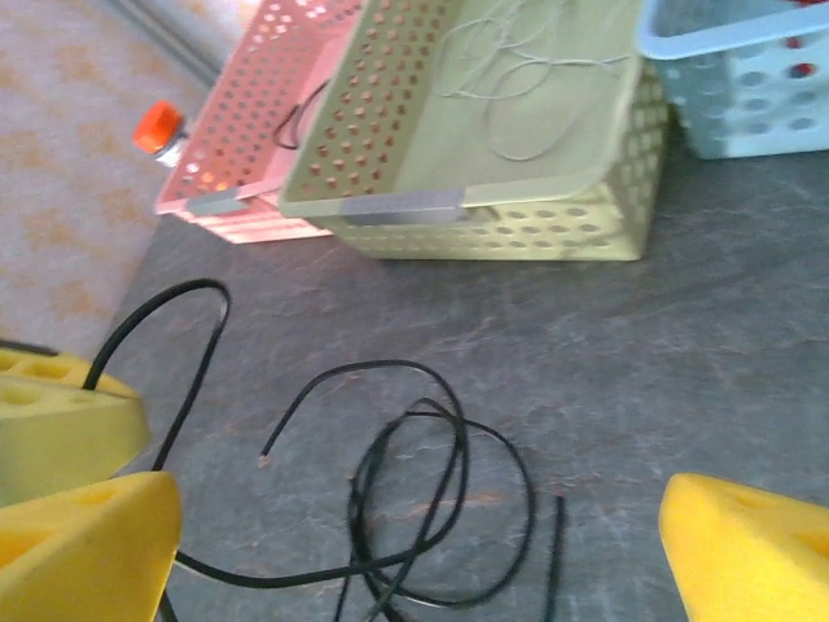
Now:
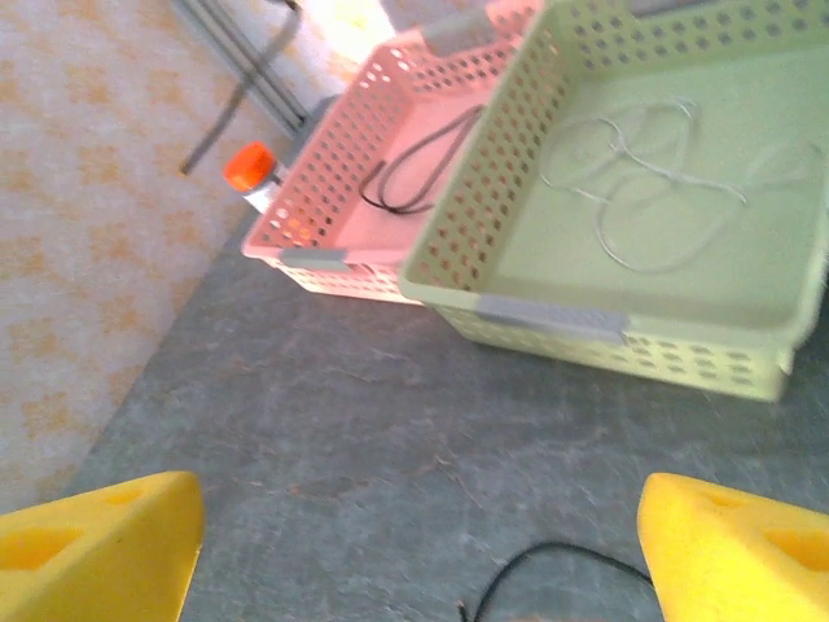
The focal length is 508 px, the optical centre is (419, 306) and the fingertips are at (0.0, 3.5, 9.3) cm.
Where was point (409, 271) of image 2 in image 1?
[288, 192]
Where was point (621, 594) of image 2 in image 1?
[503, 464]
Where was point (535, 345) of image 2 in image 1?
[421, 247]
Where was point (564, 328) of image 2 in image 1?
[416, 213]
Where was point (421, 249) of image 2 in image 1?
[300, 169]
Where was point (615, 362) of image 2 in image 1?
[492, 249]
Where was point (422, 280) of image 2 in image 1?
[307, 201]
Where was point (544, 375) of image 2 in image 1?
[439, 277]
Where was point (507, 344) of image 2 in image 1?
[402, 253]
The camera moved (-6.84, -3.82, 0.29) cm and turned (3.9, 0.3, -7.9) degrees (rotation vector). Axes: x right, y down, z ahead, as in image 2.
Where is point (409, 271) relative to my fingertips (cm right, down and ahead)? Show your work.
In image 1: (288, 192)
Lens distortion: small
Without the rotation = (288, 192) rotated by (-3.9, -0.3, 7.9) degrees = (301, 211)
Shift in x = 301 − 409 = -108 px
Pixels from centre = 301 − 419 = -118 px
Depth = (focal length × move right − pixels from centre × move ahead) ÷ shift = (508 × (-6.84) − (-118) × 0.29) ÷ (-108) = (-3474.72 − (-34.22)) ÷ (-108) = -3440.5 ÷ (-108) = 31.9 cm
Right of the camera = (x − centre x) × depth ÷ focal length = (409 − 419) × 31.9 ÷ 508 = -0.6 cm
Down from the camera = (y − centre y) × depth ÷ focal length = (271 − 306) × 31.9 ÷ 508 = -2.2 cm
From the fingertips = (right, down, depth) − fingertips = (-0.6, -2.2, 31.9) − (0.0, 3.5, 9.3) = (-0.6, -5.7, 22.6) cm
Is that point where the fingertips would close? no
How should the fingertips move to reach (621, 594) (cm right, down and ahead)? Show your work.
In image 1: (503, 464)
Lens distortion: small
Without the rotation = (503, 464) rotated by (-3.9, -0.3, 7.9) degrees = (477, 513)
Shift in x = 477 − 621 = -144 px
Pixels from centre = 477 − 419 = 58 px
Depth = (focal length × move right − pixels from centre × move ahead) ÷ shift = (508 × (-6.84) − 58 × 0.29) ÷ (-144) = (-3474.72 − 16.82) ÷ (-144) = -3491.54 ÷ (-144) = 24.2 cm
Right of the camera ≈ 9.7 cm
Down from the camera ≈ 13.9 cm
From the fingertips = (right, down, depth) − fingertips = (9.7, 13.9, 24.2) − (0.0, 3.5, 9.3) = (9.7, 10.4, 14.9) cm
Is that point where the fingertips would close? no
